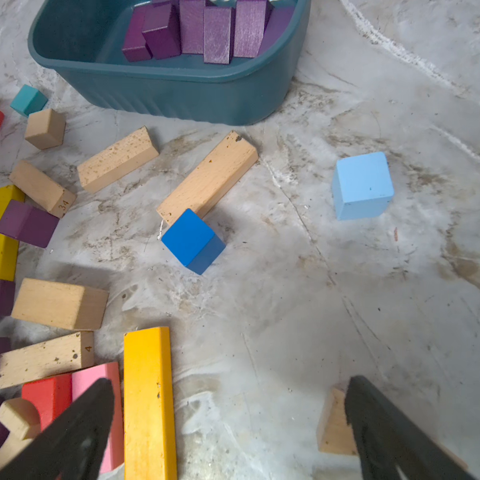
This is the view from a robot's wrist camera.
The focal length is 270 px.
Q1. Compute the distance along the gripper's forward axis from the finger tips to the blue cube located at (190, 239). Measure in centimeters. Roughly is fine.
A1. 10 centimeters

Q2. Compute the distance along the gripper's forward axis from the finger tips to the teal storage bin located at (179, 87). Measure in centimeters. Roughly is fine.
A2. 17 centimeters

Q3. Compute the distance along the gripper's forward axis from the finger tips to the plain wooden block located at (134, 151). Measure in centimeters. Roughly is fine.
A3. 18 centimeters

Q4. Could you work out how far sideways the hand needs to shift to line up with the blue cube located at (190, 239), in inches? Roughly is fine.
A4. 1 inch left

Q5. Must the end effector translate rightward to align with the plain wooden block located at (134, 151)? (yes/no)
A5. no

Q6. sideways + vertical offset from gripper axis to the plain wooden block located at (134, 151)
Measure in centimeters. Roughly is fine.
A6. left by 9 centimeters; up by 5 centimeters

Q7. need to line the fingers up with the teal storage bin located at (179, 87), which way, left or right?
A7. left

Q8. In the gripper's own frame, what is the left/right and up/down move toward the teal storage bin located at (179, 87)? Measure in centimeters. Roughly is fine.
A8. left by 4 centimeters; up by 9 centimeters

